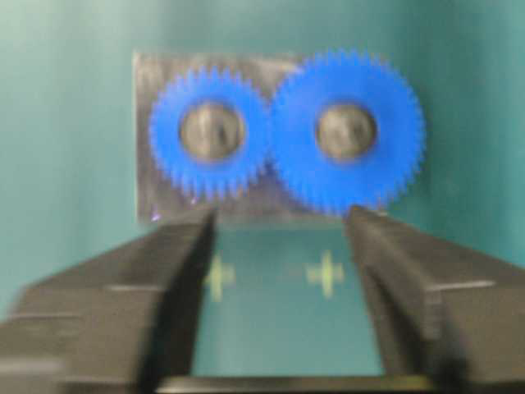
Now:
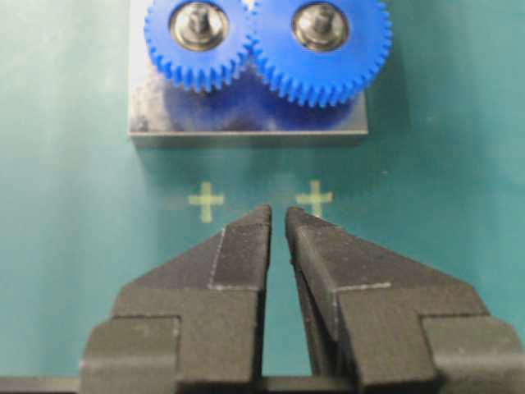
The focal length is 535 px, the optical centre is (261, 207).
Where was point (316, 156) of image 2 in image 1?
[330, 228]
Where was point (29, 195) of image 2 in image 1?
[36, 272]
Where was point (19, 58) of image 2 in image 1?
[11, 115]
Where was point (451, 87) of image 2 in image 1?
[479, 149]
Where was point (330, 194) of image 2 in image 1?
[341, 268]
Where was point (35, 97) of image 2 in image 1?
[33, 162]
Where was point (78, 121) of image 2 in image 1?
[81, 190]
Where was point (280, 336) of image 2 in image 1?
out of view
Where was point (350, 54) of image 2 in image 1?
[377, 162]
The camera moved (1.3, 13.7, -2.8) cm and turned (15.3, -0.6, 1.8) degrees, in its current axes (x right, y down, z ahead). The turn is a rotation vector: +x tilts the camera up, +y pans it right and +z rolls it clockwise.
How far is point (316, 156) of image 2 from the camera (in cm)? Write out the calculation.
Same point in image 1: (330, 228)
Lens distortion: small
With the camera's turn undone = (330, 228) rotated by (-15.3, 0.6, -1.8) degrees = (342, 374)
Parallax in y = 374 − 156 = 218 px
Pixels from centre = 374 − 207 = 167 px
Depth = (focal length × move down − pixels from centre × move ahead) / parallax = (535 × 13.7 − 167 × (-2.8)) / 218 = (7329.5 − (-467.6)) / 218 = 7797.1 / 218 = 35.8 cm
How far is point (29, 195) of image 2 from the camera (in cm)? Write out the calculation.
Same point in image 1: (36, 272)
Lens distortion: small
With the camera's turn undone = (36, 272) rotated by (-15.3, 0.6, -1.8) degrees = (31, 433)
Parallax in y = 433 − 195 = 238 px
Pixels from centre = 433 − 207 = 226 px
Depth = (focal length × move down − pixels from centre × move ahead) / parallax = (535 × 13.7 − 226 × (-2.8)) / 238 = (7329.5 − (-632.8)) / 238 = 7962.3 / 238 = 33.5 cm
